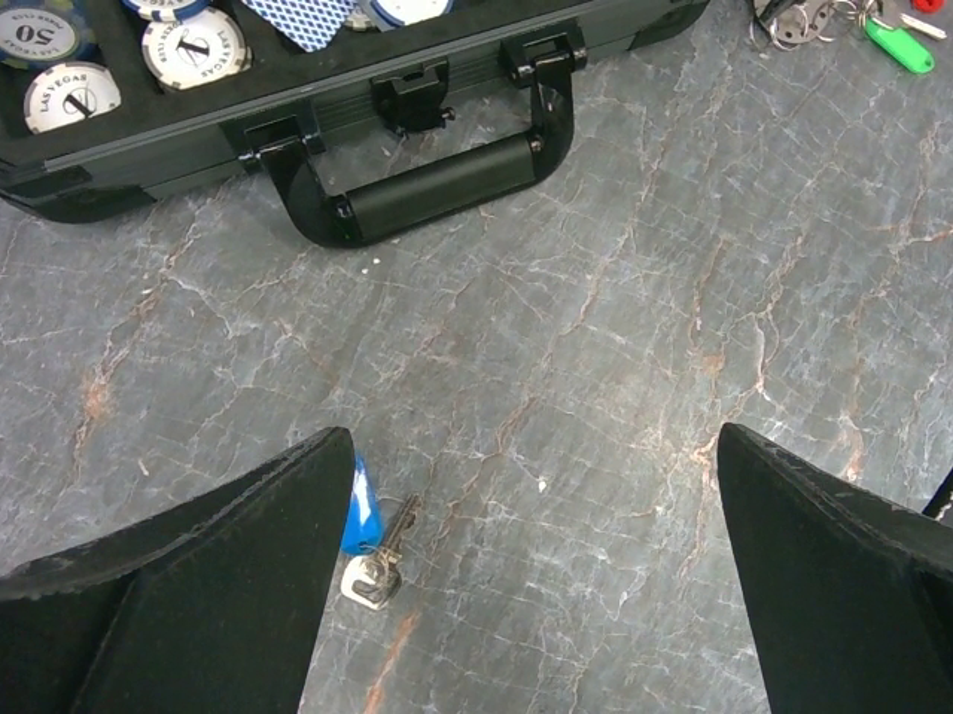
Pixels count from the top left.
Forward distance along the gripper's pointing direction, fingertips to the green key at [895, 40]? Reply in plain English.
Answer: In the pointing direction, the distance still to close between the jaws and the green key at [895, 40] is 29.7 cm.
Operator question: is the green key at [895, 40] on the right of the gripper? Yes or no?
Answer: Yes.
